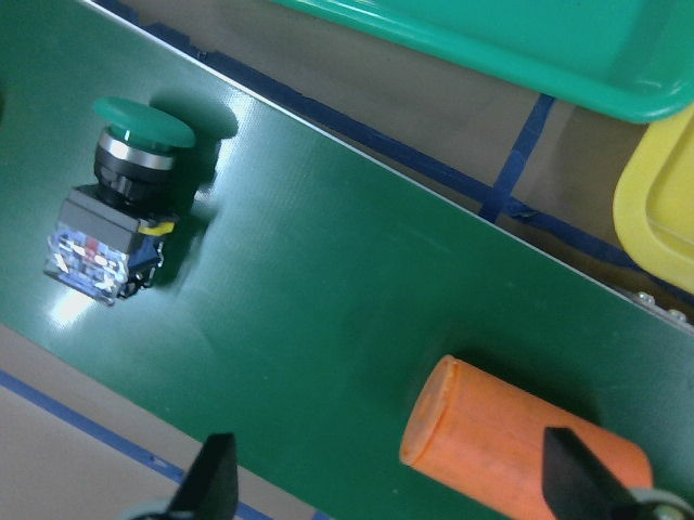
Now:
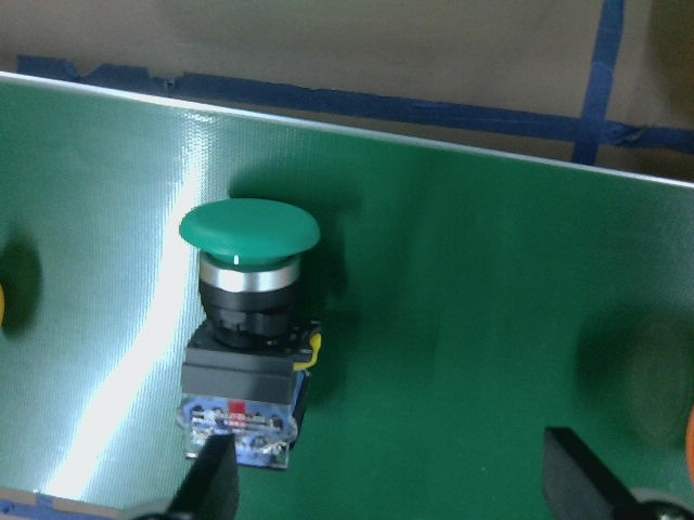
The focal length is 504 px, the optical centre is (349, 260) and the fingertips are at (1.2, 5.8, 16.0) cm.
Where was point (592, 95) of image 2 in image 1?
[505, 174]
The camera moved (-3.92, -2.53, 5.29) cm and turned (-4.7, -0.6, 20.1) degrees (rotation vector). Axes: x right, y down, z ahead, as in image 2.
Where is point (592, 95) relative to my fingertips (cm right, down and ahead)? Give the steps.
Same point in image 1: (505, 174)
Lens distortion: small
Corrected for the turn = (505, 174) rotated by (4.7, 0.6, -20.1) degrees = (467, 80)
Shift in x = 467 − 592 = -125 px
Pixels from centre = 467 − 349 = 118 px
Depth = (focal length × move right − pixels from centre × move ahead) / shift = (504 × (-3.92) − 118 × 5.29) / (-125) = (-1975.68 − 624.22) / (-125) = -2599.9 / (-125) = 20.8 cm
Right of the camera = (x − centre x) × depth / focal length = (592 − 349) × 20.8 / 504 = 10.0 cm
Down from the camera = (y − centre y) × depth / focal length = (95 − 260) × 20.8 / 504 = -6.8 cm
Offset = (right, down, depth) − fingertips = (10.0, -6.8, 20.8) − (1.2, 5.8, 16.0) = (8.8, -12.6, 4.8) cm
Between the fingers? no
